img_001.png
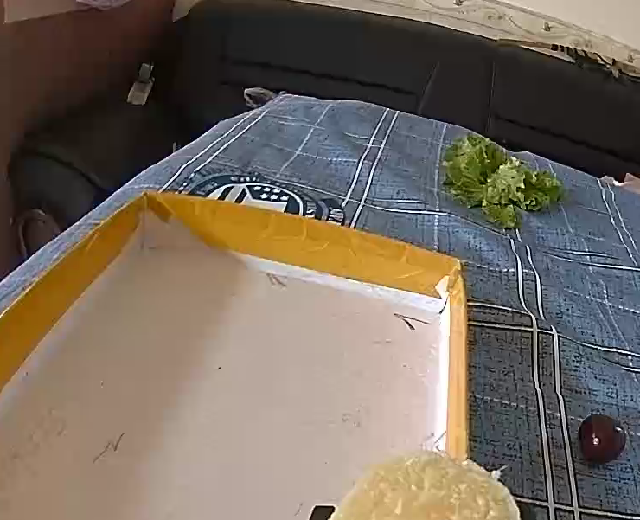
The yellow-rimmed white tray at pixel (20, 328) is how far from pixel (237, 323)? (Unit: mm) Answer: Somewhere around 128 mm.
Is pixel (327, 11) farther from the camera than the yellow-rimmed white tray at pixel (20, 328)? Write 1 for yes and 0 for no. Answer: 1
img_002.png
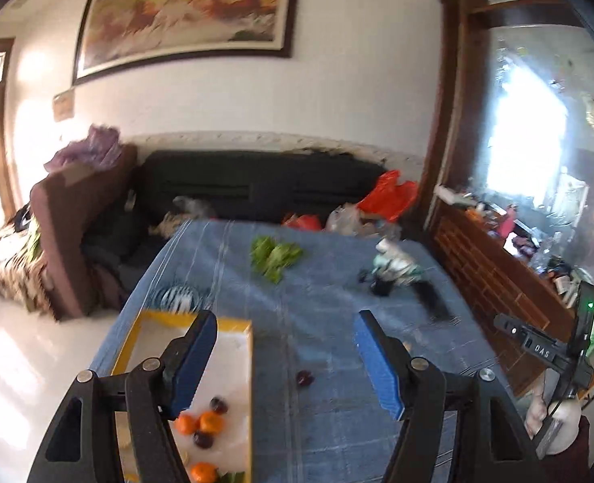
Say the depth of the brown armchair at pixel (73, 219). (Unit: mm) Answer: It's roughly 929 mm from the lens.
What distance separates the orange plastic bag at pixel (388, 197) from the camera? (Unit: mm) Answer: That's 1303 mm.
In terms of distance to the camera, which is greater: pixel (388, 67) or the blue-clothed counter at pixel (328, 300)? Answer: Pixel (388, 67) lies farther out.
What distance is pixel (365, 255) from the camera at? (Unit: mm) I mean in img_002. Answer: I'd estimate 769 mm.
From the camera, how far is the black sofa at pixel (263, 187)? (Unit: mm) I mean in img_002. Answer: Somewhere near 1578 mm.
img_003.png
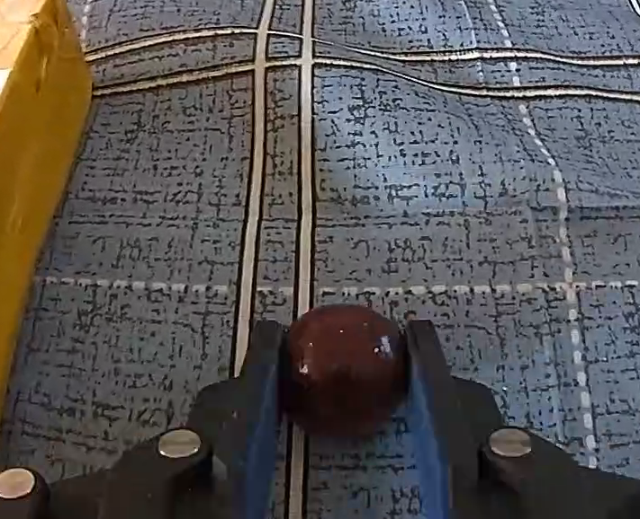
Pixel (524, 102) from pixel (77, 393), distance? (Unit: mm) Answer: roughly 154 mm
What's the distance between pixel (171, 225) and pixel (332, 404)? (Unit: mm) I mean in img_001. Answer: It's about 180 mm.
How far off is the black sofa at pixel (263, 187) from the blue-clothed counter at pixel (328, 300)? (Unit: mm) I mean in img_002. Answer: My estimate is 1153 mm.
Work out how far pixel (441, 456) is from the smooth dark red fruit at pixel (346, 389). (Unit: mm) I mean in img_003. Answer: Straight line: 35 mm.
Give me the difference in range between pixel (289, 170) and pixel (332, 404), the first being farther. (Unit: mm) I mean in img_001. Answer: 255 mm farther.
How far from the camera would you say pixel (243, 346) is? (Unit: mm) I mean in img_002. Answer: Roughly 432 mm from the viewpoint.
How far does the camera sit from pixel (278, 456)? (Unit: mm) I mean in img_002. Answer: 258 mm.
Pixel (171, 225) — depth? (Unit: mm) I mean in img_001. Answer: It's roughly 367 mm from the lens.
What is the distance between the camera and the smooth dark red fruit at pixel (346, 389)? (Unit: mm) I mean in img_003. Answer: 107 mm from the camera.
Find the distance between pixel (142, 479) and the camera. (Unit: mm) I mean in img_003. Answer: The depth is 70 mm.
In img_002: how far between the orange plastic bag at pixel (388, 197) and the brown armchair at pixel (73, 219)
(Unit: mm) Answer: It's about 1753 mm.
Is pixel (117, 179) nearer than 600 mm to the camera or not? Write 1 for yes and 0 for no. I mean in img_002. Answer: 0
